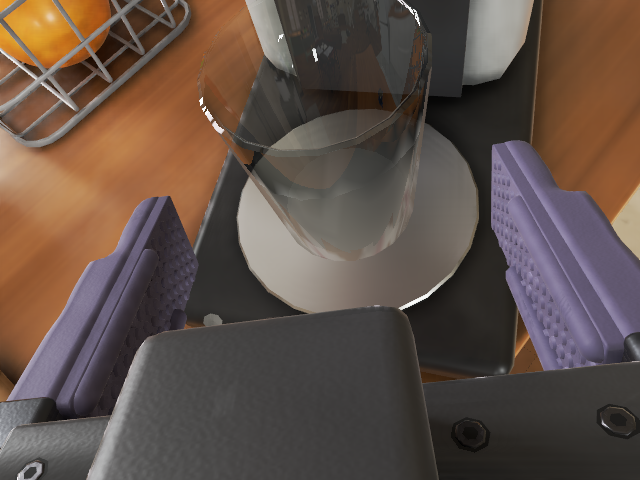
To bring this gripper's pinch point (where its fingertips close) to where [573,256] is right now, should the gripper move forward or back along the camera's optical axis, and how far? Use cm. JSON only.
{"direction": "back", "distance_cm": 5.6}

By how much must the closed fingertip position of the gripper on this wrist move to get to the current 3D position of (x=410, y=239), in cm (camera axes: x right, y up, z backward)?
(3.5, -0.9, -6.1)

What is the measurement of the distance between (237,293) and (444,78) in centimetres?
13.5

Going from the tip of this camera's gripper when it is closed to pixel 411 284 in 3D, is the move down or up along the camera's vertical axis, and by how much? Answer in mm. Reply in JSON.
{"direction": "down", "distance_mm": 28}

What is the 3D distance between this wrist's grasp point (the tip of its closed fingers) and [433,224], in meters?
0.077

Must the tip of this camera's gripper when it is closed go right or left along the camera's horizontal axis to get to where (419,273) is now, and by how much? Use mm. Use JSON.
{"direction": "right", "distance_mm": 37}

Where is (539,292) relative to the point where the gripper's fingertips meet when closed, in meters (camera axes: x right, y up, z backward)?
(0.046, -0.021, 0.040)

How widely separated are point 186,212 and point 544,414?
23.8 cm

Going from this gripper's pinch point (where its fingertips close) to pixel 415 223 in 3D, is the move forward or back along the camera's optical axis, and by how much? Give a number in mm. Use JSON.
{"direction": "forward", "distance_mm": 64}

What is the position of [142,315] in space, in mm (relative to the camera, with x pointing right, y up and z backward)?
(-44, -19, -127)

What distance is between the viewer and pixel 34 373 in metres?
0.103

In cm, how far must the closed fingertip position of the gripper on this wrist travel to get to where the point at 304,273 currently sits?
6.8

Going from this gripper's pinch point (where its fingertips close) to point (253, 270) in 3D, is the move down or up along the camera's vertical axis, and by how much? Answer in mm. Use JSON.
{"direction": "down", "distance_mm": 23}

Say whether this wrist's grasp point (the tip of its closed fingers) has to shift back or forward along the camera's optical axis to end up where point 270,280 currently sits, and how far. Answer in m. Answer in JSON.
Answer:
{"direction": "forward", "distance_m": 0.064}

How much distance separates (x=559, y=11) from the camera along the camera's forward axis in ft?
0.968

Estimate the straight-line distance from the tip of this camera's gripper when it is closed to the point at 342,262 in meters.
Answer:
0.065

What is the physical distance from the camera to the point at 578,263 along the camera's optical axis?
0.329 ft

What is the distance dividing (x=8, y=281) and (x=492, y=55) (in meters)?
0.271

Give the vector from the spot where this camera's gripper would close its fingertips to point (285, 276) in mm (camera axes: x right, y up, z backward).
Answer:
(-19, -25, -64)

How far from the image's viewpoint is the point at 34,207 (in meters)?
0.300
